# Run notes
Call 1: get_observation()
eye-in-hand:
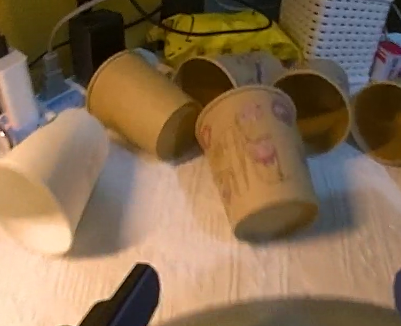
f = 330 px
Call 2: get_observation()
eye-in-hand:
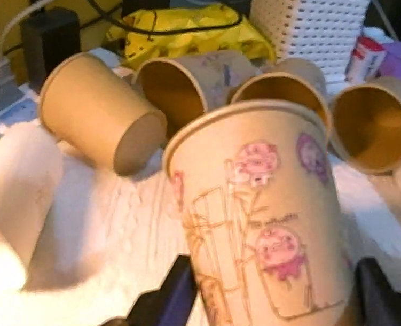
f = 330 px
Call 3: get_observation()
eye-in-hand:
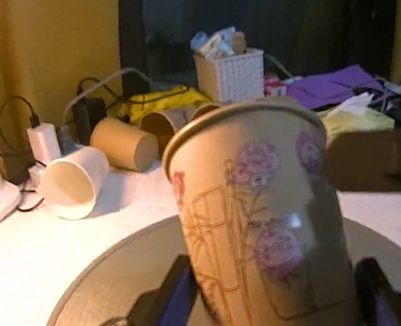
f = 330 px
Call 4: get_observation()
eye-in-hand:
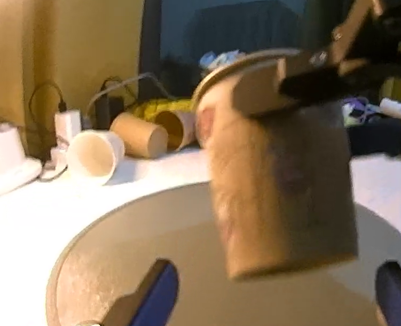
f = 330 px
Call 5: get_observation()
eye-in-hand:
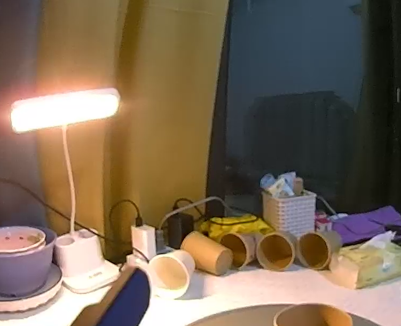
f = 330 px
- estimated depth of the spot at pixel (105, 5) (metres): 0.51
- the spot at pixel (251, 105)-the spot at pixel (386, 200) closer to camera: spot at pixel (251, 105)
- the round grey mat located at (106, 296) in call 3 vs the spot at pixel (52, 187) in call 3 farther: spot at pixel (52, 187) in call 3
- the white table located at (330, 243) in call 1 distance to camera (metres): 0.20
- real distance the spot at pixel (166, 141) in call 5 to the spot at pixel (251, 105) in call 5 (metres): 0.31
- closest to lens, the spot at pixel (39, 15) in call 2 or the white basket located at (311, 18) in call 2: spot at pixel (39, 15) in call 2
